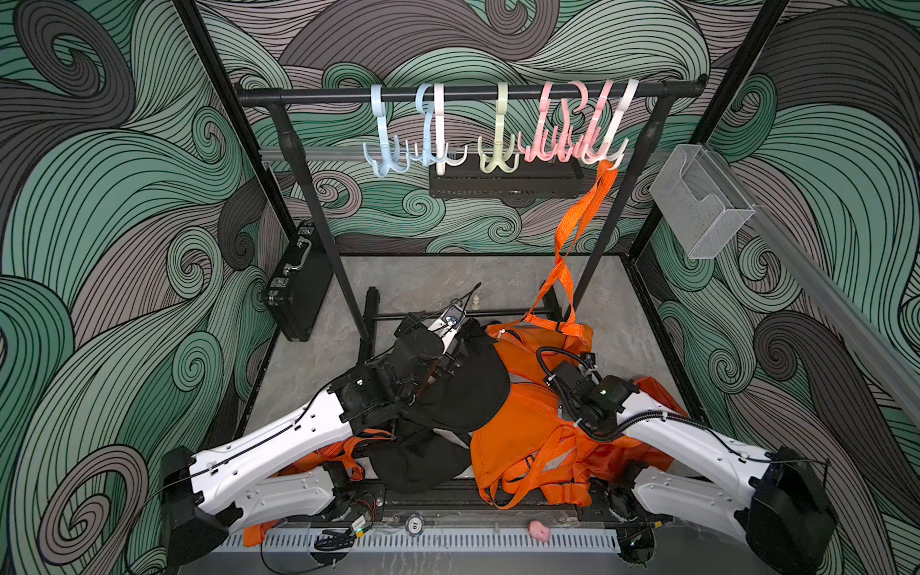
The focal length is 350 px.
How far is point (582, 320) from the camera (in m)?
1.061
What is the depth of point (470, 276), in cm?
118.9
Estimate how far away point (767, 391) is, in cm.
75.7
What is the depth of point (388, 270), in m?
1.194
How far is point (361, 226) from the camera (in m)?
1.188
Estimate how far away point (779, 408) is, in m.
0.730
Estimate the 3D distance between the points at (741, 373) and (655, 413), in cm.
47.6
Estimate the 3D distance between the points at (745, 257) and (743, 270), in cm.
3.3
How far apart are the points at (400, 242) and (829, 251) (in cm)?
106.7
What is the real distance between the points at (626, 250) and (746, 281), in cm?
48.5
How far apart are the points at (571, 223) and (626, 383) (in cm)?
29.2
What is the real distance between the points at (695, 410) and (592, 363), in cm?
42.0
